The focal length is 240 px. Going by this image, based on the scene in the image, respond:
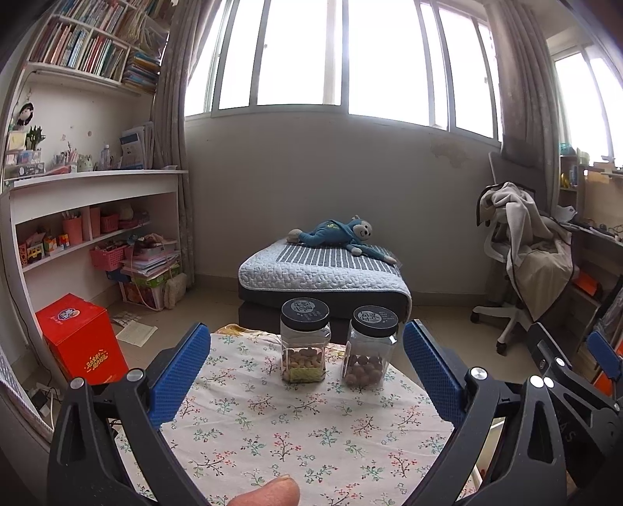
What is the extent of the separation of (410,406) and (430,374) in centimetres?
42.3

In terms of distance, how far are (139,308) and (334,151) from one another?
136.1cm

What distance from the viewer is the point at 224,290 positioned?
4.598 ft

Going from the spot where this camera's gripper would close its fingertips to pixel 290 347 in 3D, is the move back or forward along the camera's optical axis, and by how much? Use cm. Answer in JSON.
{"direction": "forward", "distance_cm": 30.0}

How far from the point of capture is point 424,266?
50.28 inches

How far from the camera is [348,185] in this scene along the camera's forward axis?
3.925 feet

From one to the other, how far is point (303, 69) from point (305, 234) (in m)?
0.982

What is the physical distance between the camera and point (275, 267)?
0.774m

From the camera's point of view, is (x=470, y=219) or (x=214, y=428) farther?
(x=470, y=219)

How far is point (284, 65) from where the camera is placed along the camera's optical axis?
41.77 inches

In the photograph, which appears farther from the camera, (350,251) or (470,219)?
(470,219)

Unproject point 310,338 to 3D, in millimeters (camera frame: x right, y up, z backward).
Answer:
(8, -147, -422)

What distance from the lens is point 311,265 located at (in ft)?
2.583

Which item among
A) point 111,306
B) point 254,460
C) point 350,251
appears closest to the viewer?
point 254,460

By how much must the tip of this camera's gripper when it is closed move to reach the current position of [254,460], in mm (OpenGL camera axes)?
(-81, -283, -141)

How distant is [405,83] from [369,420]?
5.071 ft

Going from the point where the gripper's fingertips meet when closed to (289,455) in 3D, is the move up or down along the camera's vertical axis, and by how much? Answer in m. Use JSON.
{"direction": "down", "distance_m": 0.282}

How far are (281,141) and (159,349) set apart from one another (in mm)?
1166

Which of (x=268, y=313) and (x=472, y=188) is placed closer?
(x=268, y=313)

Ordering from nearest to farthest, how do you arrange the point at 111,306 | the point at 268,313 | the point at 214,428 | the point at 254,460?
the point at 254,460 < the point at 214,428 < the point at 268,313 < the point at 111,306

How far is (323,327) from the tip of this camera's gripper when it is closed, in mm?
315

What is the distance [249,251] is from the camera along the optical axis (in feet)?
4.421

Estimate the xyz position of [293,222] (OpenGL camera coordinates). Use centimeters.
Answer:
(-6.9, 18.7, -127.8)

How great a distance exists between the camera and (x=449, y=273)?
1.272m

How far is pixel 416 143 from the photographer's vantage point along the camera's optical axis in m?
1.092

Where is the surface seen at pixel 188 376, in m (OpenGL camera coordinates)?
(-0.050, -0.051, -0.085)

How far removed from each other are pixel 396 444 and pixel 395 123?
133.3cm
